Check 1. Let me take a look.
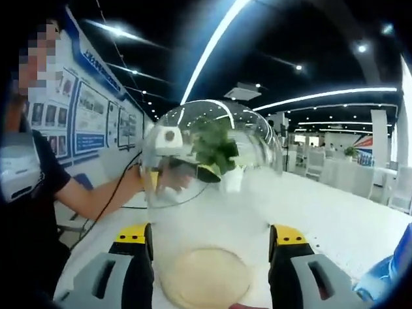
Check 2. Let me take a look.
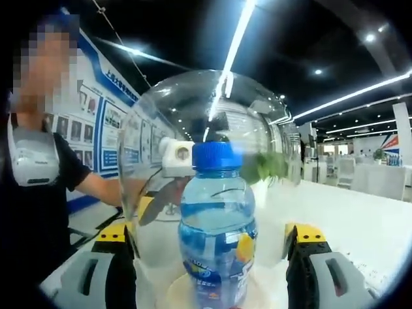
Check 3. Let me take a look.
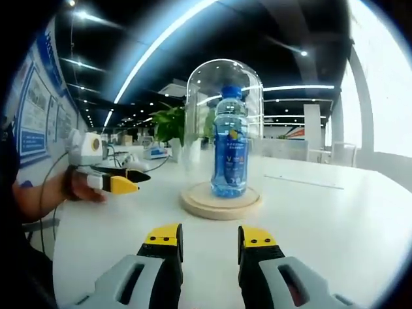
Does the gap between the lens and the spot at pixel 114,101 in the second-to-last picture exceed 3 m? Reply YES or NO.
NO.
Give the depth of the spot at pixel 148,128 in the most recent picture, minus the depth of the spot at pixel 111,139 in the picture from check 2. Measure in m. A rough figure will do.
2.7 m.
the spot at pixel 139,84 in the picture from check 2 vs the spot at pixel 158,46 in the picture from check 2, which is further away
The spot at pixel 139,84 in the picture from check 2.
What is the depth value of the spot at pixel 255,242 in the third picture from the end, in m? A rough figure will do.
Approximately 0.3 m.
